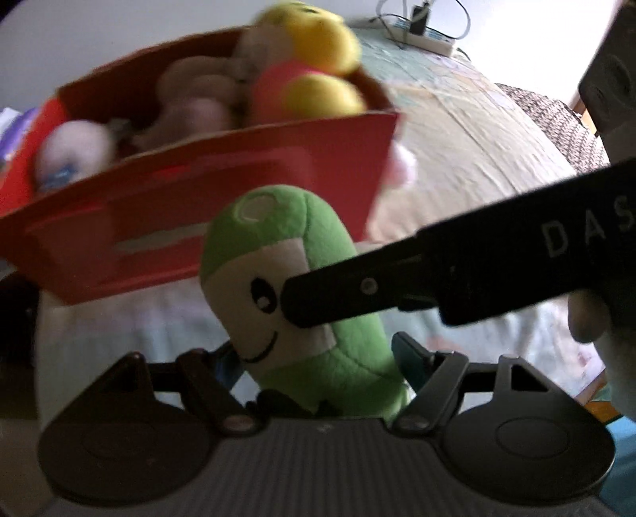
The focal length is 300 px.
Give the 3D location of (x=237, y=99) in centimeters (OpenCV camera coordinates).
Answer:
(-6.6, -12.2, 18.4)

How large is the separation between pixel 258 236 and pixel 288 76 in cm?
12.8

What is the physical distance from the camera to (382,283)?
0.260ft

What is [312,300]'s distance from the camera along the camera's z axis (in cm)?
9.3

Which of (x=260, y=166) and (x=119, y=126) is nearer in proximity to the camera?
(x=260, y=166)

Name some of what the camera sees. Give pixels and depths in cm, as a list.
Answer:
- red box [223, 191]: 16.2 cm
- bed [457, 167]: 31.5 cm

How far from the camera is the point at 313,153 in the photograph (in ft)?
0.52

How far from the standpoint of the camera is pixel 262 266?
0.350 feet

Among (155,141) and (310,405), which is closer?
(310,405)

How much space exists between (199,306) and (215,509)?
200 mm

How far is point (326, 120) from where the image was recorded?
5.49 inches

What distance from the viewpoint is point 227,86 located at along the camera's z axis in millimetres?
185

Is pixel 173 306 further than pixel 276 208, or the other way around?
pixel 173 306

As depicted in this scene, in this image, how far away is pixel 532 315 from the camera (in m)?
0.23

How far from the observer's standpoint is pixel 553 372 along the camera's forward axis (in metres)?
0.21

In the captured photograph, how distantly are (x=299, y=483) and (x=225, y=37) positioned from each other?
1.051 ft

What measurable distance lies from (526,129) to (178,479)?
0.58 metres

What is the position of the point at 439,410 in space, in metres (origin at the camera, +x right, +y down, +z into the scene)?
(0.027, 0.035, 0.063)
